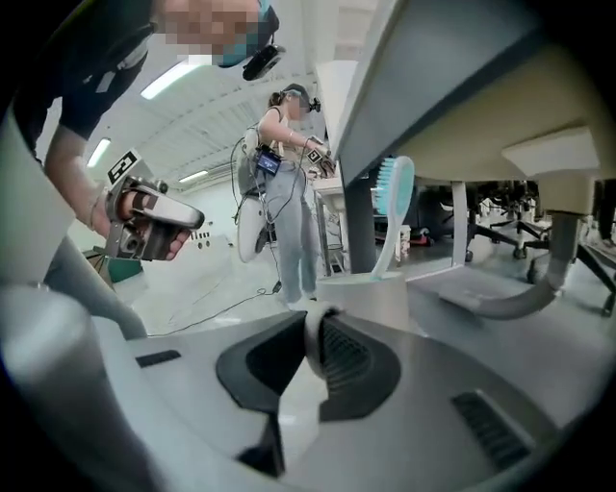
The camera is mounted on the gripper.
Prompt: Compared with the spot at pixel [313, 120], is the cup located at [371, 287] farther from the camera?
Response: no

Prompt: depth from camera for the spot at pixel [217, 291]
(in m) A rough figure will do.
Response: 1.35 meters

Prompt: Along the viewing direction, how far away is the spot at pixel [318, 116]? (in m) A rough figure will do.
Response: 2.44 meters

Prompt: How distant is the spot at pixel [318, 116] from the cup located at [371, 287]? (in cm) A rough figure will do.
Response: 351 centimeters

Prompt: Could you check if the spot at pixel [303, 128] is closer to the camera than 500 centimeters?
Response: yes

